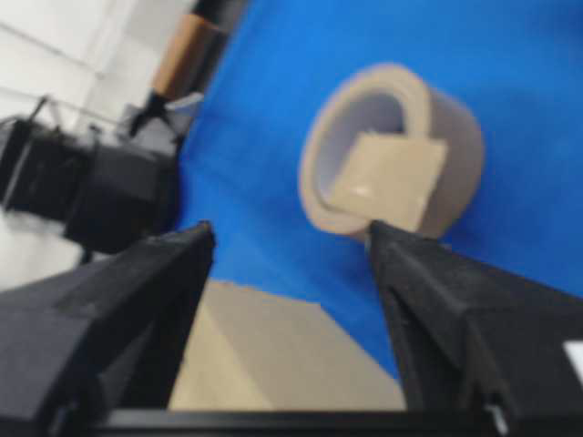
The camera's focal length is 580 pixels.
### Would you say the spot at column 368, row 178 is behind the spot at column 49, row 188, depth-wise, from the camera's view? (yes/no)
no

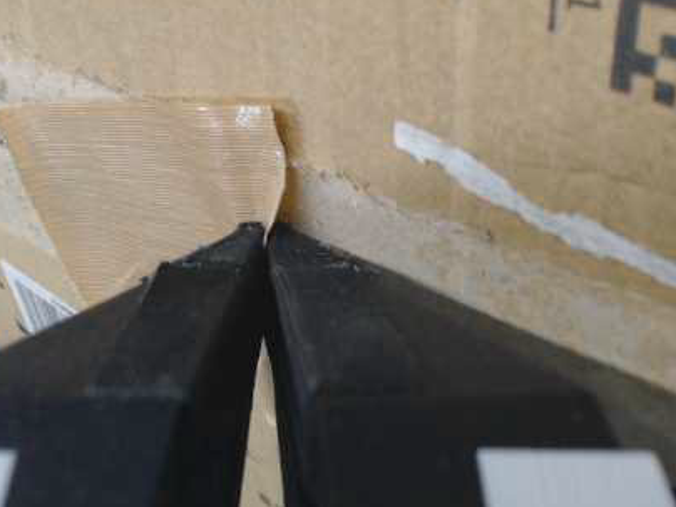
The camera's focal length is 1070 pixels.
### Would you say the spot at column 598, row 149 is behind the spot at column 52, row 27, depth-wise, from the camera's view? (yes/no)
no

